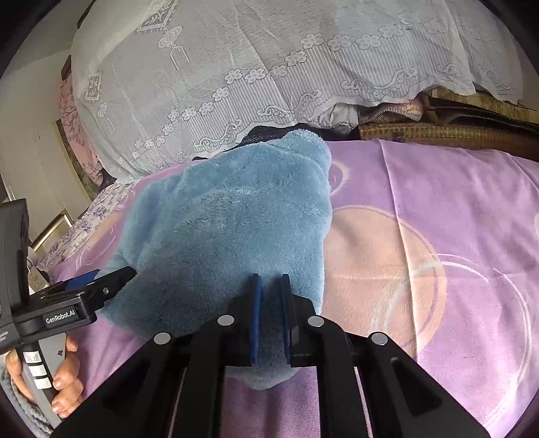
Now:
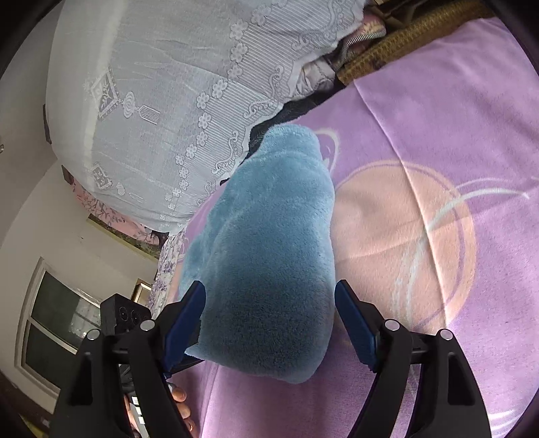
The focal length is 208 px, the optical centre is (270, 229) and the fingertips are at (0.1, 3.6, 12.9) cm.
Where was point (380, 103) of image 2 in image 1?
[397, 167]
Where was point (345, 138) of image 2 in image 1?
[355, 178]
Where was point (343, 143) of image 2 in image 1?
[351, 180]
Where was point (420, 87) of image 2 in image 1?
[436, 173]
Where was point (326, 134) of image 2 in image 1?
[337, 166]
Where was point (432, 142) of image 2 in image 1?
[427, 215]
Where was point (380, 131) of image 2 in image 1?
[388, 188]
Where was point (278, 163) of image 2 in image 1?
[300, 165]
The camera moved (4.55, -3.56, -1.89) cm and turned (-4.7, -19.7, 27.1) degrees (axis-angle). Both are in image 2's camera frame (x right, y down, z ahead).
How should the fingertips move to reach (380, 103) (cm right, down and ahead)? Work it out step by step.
In image 1: (397, 167)
Lens distortion: large, but it has little effect on this depth
With the camera's turn undone = (397, 167) rotated by (4.7, 19.7, -27.1) degrees = (463, 34)
Disparity in x = 463 − 380 = 83 px
Pixels from centre = 463 − 270 = 193 px
Depth = (focal length × move right − pixels from centre × move ahead) / disparity = (208 × 4.55 − 193 × (-1.89)) / 83 = (946.4 − (-364.77)) / 83 = 1311.17 / 83 = 15.8 cm
Right of the camera ≈ 10.9 cm
Down from the camera ≈ -12.5 cm
Offset = (right, down, depth) − fingertips = (10.9, -12.5, 15.8) − (0.1, 3.6, 12.9) = (10.8, -16.1, 2.9) cm
Between the fingers? no
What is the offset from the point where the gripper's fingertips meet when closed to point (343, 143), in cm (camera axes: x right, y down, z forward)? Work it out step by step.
In image 1: (351, 180)
Lens distortion: large, but it has little effect on this depth
With the camera's turn undone = (351, 180) rotated by (4.7, 19.7, -27.1) degrees = (405, 91)
Disparity in x = 405 − 343 = 62 px
Pixels from centre = 405 − 270 = 135 px
Depth = (focal length × move right − pixels from centre × move ahead) / disparity = (208 × 4.55 − 135 × (-1.89)) / 62 = (946.4 − (-255.15)) / 62 = 1201.55 / 62 = 19.4 cm
Right of the camera ≈ 7.6 cm
Down from the camera ≈ -8.9 cm
Offset = (right, down, depth) − fingertips = (7.6, -8.9, 19.4) − (0.1, 3.6, 12.9) = (7.5, -12.5, 6.5) cm
Between the fingers? no
